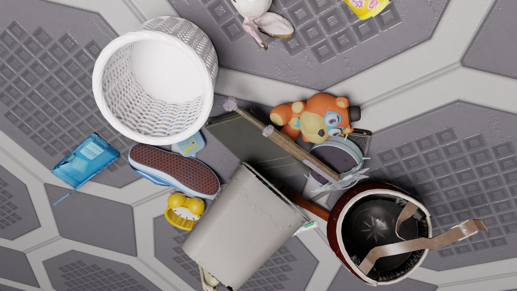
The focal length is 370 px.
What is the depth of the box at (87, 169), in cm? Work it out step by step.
Edge pixels: (53, 204), (119, 154)
Actual size parallel to the image plane ≈ 22.2 cm
Size in pixels = √((119 - 53)² + (204 - 154)²) = 83 px
Depth = focal length · actual size / size in pixels = 370 · 22.2 / 83 = 99.0 cm
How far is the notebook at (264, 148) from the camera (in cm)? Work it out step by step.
Edge pixels: (214, 117), (290, 176)
Actual size parallel to the image plane ≈ 21.6 cm
Size in pixels = √((290 - 214)² + (176 - 117)²) = 96 px
Depth = focal length · actual size / size in pixels = 370 · 21.6 / 96 = 83.3 cm
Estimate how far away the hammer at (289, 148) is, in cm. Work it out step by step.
Edge pixels: (224, 102), (348, 185)
Actual size parallel to the image plane ≈ 29.8 cm
Size in pixels = √((348 - 224)² + (185 - 102)²) = 149 px
Depth = focal length · actual size / size in pixels = 370 · 29.8 / 149 = 74.0 cm
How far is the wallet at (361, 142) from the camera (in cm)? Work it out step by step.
Edge pixels: (364, 129), (364, 157)
Actual size parallel to the image plane ≈ 6.4 cm
Size in pixels = 157 - 129 = 28 px
Depth = focal length · actual size / size in pixels = 370 · 6.4 / 28 = 84.6 cm
